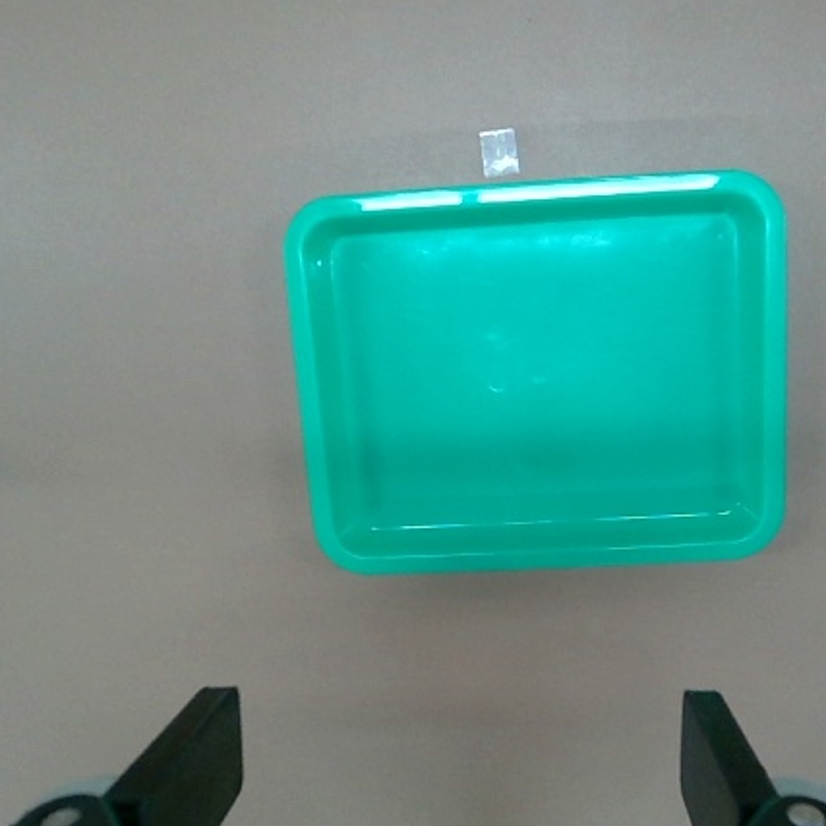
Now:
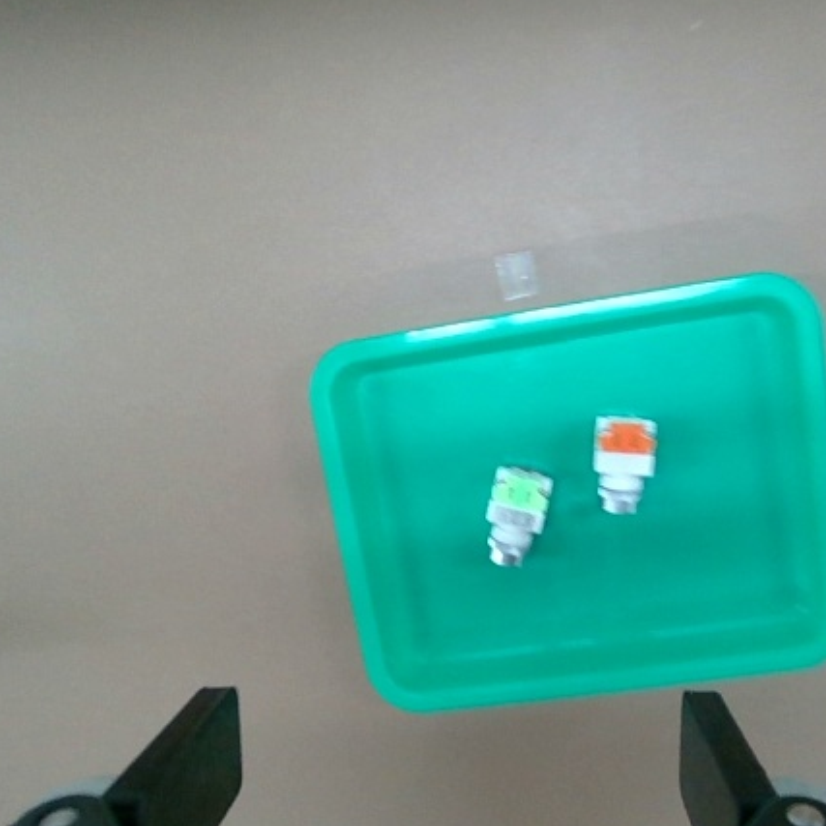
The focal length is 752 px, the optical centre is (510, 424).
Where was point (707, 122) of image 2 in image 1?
[698, 19]
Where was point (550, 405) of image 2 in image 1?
[519, 285]
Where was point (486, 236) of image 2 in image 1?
[473, 110]
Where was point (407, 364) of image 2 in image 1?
[383, 231]
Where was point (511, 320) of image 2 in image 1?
[490, 194]
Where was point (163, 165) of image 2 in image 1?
[152, 1]
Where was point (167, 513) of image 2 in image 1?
[128, 361]
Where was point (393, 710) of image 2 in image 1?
[338, 576]
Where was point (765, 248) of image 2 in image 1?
[740, 150]
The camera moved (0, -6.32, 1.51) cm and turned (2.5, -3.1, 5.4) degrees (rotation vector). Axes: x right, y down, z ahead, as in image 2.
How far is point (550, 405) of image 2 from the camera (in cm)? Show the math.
Same point in image 1: (519, 285)
Lens distortion: small
With the camera's turn undone = (519, 285) rotated by (-2.5, 3.1, -5.4) degrees = (548, 316)
Shift in y = 316 - 405 = -89 px
Pixels from centre = 316 - 424 = -108 px
Depth = (focal length · move down - pixels from centre · move ahead) / shift = (752 · (-6.32) - (-108) · 1.51) / (-89) = (-4752.64 - (-163.08)) / (-89) = -4589.56 / (-89) = 51.6 cm
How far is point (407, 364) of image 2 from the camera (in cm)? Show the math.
Same point in image 1: (383, 231)
Lens distortion: small
With the camera's turn undone = (383, 231) rotated by (-2.5, 3.1, -5.4) degrees = (410, 278)
Shift in y = 278 - 364 = -86 px
Pixels from centre = 278 - 424 = -146 px
Depth = (focal length · move down - pixels from centre · move ahead) / shift = (752 · (-6.32) - (-146) · 1.51) / (-86) = (-4752.64 - (-220.46)) / (-86) = -4532.18 / (-86) = 52.7 cm
